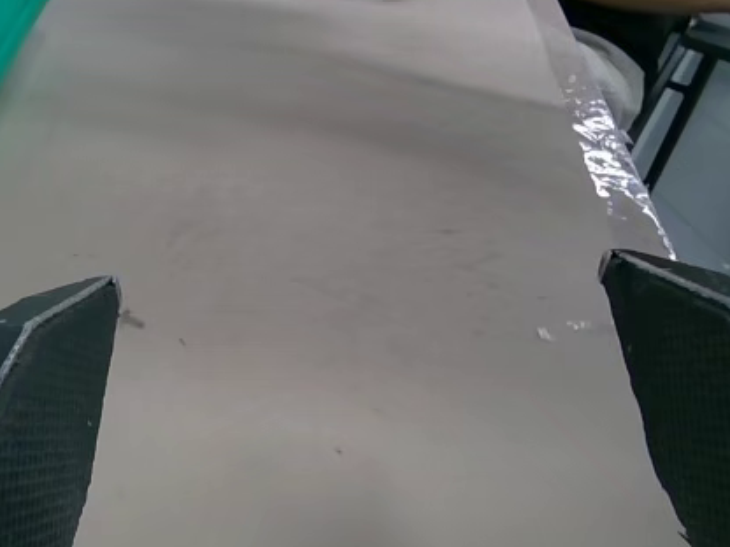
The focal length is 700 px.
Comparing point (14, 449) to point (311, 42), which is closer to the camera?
point (14, 449)

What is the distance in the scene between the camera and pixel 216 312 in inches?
7.47

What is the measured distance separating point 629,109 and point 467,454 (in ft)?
2.585

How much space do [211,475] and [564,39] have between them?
1.087 feet

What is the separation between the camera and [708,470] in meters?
0.080

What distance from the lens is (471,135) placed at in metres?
0.290

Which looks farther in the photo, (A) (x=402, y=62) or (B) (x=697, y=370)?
(A) (x=402, y=62)

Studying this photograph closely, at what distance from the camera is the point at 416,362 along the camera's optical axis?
188 millimetres

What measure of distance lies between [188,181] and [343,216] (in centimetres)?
5.5

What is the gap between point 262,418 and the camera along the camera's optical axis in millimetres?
166

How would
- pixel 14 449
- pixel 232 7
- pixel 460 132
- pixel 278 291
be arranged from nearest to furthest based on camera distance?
pixel 14 449
pixel 278 291
pixel 460 132
pixel 232 7

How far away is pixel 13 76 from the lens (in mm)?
271

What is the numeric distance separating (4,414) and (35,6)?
25.3 cm

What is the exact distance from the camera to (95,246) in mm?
202

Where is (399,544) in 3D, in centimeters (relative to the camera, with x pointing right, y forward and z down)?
(0.7, 14.6, 5.6)

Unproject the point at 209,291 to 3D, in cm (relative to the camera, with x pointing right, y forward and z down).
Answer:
(-4.5, 19.5, 0.5)

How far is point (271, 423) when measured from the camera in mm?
165

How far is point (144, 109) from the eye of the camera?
0.265 m

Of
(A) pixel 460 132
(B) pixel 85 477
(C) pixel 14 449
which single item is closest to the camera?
(C) pixel 14 449

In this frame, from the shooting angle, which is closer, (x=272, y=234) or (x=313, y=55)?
(x=272, y=234)

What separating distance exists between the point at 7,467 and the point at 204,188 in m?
0.178

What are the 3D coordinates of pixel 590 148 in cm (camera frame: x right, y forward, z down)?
(9.4, 30.0, -5.3)

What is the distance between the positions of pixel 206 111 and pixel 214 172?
44mm
